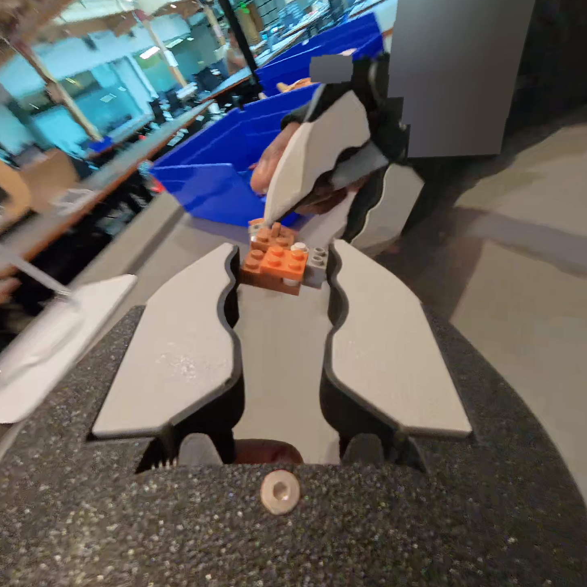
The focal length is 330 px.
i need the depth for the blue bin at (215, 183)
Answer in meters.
approximately 0.386m
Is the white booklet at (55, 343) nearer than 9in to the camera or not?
no
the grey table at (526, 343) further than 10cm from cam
yes
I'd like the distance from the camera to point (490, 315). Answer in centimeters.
approximately 20.7cm
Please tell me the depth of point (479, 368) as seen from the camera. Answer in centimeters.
approximately 7.7cm
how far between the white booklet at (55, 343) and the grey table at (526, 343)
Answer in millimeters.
approximately 494mm
